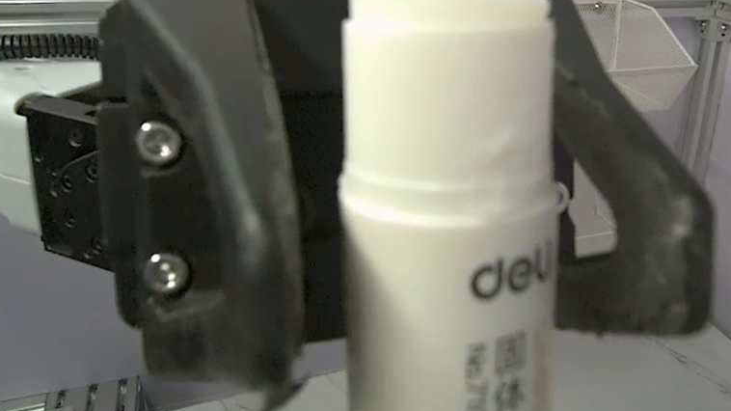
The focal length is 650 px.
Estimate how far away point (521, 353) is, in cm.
6.9
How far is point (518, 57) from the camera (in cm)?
6.6
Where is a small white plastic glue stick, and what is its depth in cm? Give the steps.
Location: (446, 182)
Opposite edges: (347, 334), (552, 334)
Apparent size = 552 - 347 = 205 px
True size ≈ 2.2 cm
Distance = focal length × true size / apparent size = 650 × 2.2 / 205 = 7.0 cm
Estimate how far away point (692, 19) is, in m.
0.856
